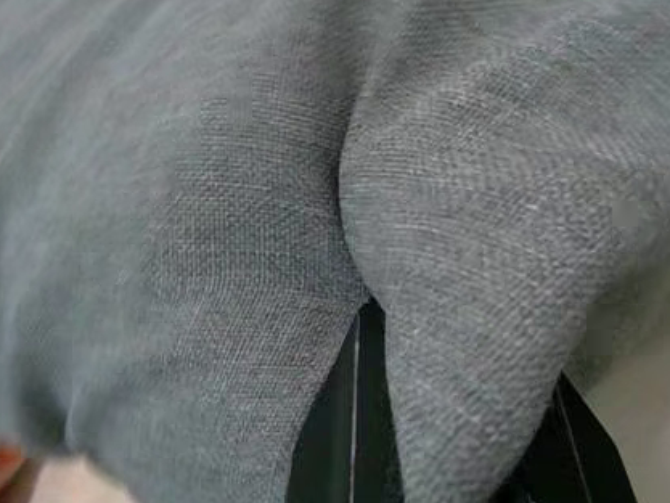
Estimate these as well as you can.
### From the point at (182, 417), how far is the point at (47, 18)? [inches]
6.0 inches

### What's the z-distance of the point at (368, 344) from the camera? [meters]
0.074 meters

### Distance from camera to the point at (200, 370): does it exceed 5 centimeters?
yes

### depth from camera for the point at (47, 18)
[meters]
0.202 meters

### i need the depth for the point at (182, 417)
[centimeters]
10.1 centimeters

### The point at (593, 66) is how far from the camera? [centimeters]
8.5 centimeters

